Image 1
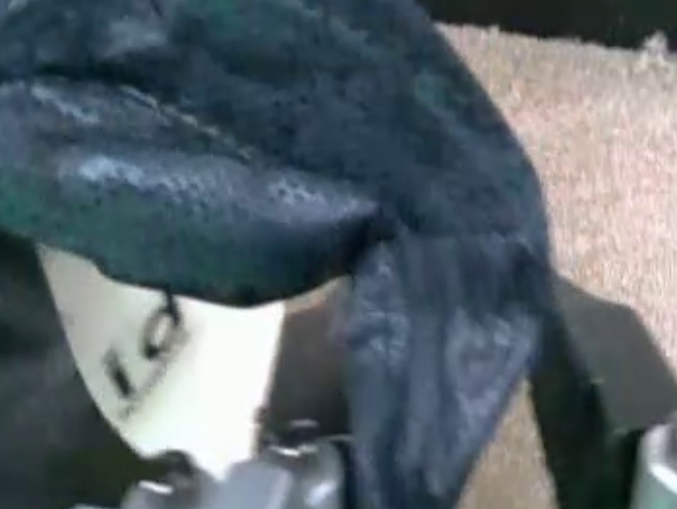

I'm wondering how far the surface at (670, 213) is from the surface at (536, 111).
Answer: 11.2 centimeters
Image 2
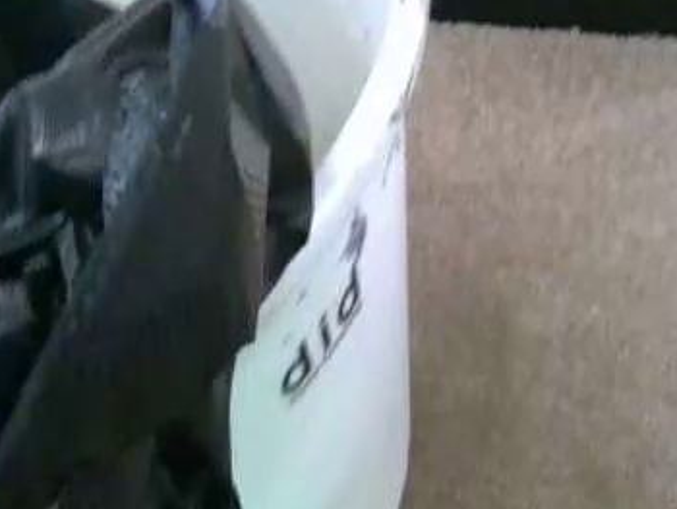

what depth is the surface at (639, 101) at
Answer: 50.4 centimeters
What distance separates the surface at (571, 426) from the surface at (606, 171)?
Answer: 17.1 centimeters
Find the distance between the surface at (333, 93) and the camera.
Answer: 30.4 centimeters
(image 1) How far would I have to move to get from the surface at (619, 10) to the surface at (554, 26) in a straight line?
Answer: 5.0 centimeters
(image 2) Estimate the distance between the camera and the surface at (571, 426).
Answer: 38.7 centimeters
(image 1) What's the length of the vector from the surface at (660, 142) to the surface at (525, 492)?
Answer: 24.0 centimeters
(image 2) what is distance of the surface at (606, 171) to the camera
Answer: 47.8 centimeters
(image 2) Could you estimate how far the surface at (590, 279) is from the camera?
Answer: 43.4 centimeters
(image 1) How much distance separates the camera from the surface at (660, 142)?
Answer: 44.7 centimeters
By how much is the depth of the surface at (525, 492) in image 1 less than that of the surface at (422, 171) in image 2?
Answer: 18.5 centimeters
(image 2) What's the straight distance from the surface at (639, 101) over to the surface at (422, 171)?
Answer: 18.4 centimeters
